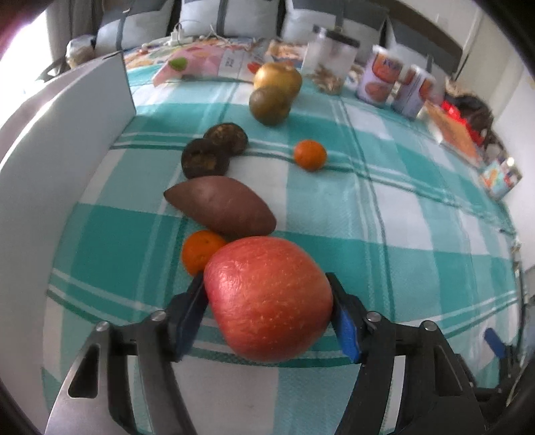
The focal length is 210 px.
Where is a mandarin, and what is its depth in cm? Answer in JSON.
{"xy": [198, 254], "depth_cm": 11.9}
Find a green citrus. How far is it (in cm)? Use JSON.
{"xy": [270, 105], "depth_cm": 19.6}
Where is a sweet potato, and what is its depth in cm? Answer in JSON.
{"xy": [220, 207], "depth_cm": 12.6}
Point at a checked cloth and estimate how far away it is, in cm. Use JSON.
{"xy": [384, 234], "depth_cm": 16.9}
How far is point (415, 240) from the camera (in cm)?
17.1
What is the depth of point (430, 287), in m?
0.15
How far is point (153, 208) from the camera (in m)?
0.15
